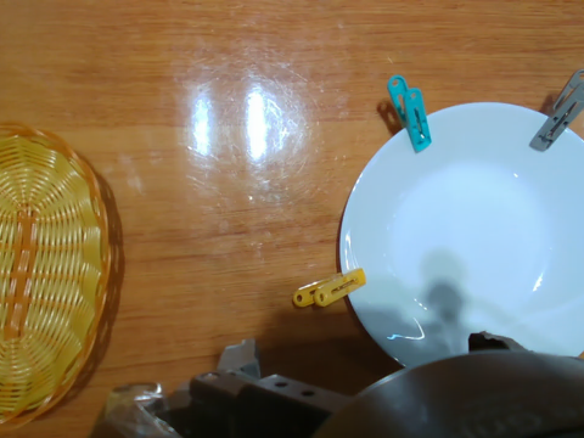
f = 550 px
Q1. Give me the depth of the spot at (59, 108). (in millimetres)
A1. Looks like 417 mm.

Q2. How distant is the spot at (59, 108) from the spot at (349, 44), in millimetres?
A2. Estimated: 228 mm.

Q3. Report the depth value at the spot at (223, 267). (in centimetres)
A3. The spot at (223, 267) sits about 42.4 cm away.

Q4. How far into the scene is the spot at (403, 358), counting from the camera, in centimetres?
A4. It's about 40.0 cm away.

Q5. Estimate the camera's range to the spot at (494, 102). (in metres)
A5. Somewhere near 0.394 m.

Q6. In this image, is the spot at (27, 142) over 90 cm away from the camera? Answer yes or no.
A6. no

